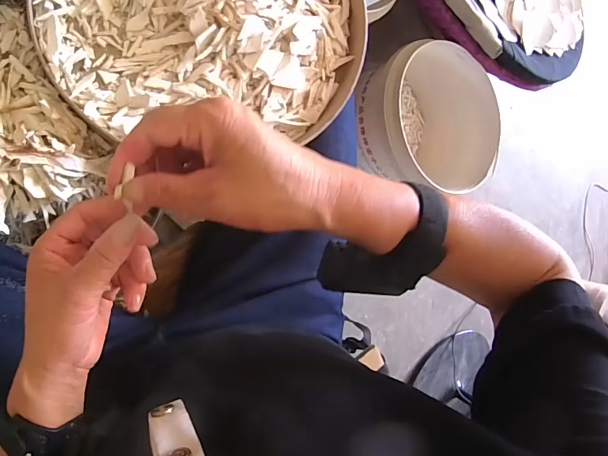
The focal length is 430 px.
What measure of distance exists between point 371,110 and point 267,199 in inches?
24.06

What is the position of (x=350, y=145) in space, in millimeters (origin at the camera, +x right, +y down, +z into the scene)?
(55, -92, 485)

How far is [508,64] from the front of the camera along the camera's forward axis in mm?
752

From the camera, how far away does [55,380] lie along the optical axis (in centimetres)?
22.6

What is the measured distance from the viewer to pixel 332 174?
23.9 cm

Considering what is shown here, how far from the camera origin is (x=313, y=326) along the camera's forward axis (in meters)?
0.43

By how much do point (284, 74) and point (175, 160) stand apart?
0.16 meters

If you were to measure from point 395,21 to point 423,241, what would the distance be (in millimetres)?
909

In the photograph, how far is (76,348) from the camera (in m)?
0.23

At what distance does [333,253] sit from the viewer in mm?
309

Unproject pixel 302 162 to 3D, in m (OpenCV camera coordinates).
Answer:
(0.000, -0.035, 0.231)

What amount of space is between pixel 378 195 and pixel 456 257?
75 millimetres

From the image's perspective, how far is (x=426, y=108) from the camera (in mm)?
979

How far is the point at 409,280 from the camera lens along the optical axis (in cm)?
29.4

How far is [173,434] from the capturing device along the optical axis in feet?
0.76

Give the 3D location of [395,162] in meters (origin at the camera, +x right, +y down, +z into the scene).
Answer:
(0.165, -0.112, 0.747)
